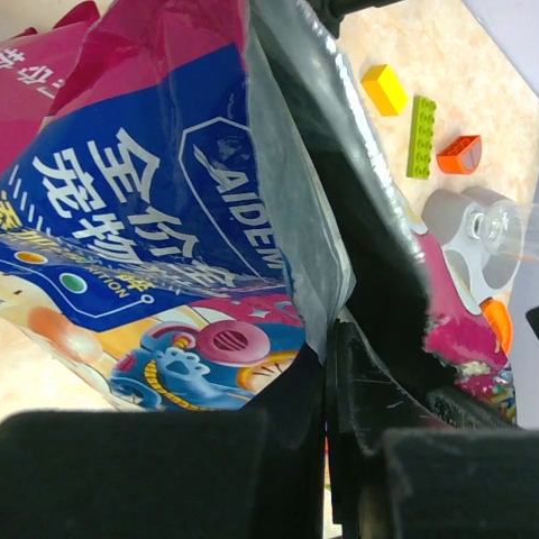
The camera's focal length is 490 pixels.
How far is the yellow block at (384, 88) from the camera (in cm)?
51.8
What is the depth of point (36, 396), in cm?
34.2
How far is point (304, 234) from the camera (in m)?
0.12
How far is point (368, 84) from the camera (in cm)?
51.4
